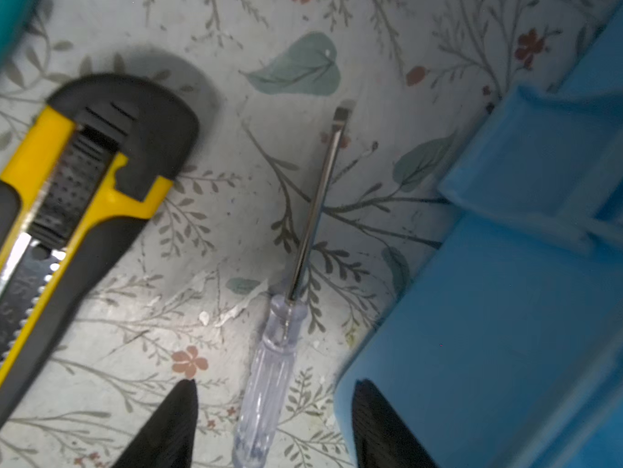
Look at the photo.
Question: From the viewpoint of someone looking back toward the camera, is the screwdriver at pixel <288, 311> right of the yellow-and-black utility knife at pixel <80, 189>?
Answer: no

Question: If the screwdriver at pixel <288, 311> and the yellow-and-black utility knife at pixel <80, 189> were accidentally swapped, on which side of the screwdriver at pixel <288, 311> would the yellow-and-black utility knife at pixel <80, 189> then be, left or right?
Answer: right

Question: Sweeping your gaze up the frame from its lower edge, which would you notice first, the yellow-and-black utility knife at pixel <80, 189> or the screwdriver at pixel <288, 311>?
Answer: the screwdriver

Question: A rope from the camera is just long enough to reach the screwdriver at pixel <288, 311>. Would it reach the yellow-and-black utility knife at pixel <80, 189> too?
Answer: yes

